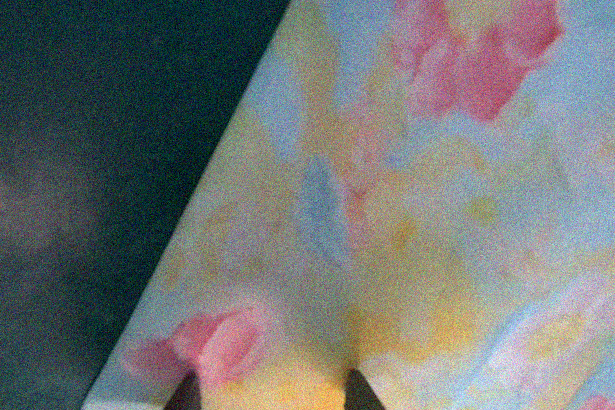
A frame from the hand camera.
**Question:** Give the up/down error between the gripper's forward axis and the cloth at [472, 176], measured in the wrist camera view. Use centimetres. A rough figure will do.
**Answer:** Up: 5 centimetres

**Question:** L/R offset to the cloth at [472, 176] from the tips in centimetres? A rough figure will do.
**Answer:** Right: 5 centimetres

